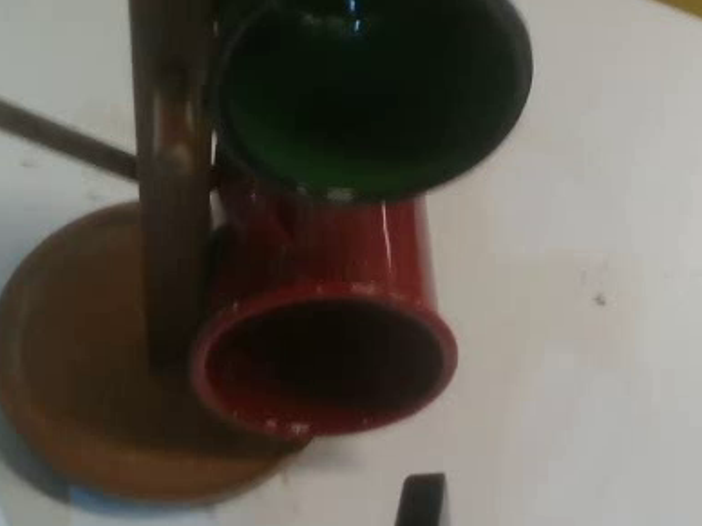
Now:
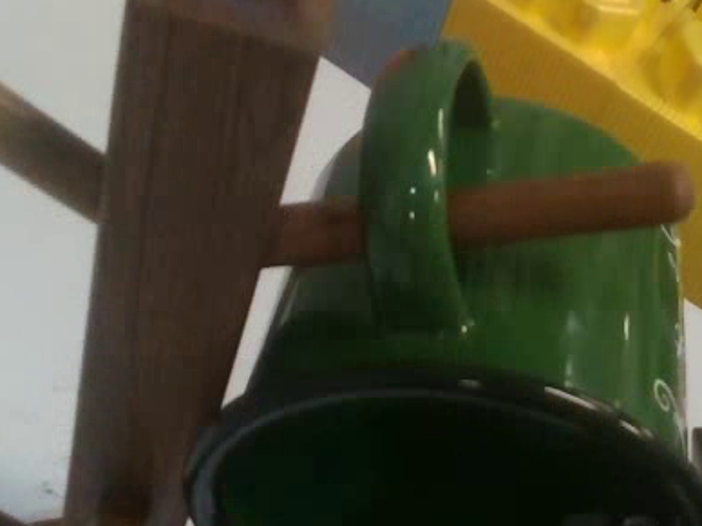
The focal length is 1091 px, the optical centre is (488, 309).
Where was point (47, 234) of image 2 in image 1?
[22, 13]
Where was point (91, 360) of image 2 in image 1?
out of view
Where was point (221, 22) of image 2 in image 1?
out of view
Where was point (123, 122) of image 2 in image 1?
out of view
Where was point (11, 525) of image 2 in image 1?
[96, 145]
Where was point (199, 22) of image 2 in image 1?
out of view
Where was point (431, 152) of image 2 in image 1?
out of view
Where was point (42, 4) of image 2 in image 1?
out of view
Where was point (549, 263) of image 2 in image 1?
out of view
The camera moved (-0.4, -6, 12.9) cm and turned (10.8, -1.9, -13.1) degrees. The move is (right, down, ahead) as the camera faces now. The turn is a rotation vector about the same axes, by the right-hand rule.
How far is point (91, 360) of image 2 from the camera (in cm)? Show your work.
Same point in image 1: out of view, so can't triangulate
Depth by eye: about 17.2 cm
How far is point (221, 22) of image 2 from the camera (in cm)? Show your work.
Same point in image 1: out of view, so can't triangulate
Depth by eye: about 12.6 cm
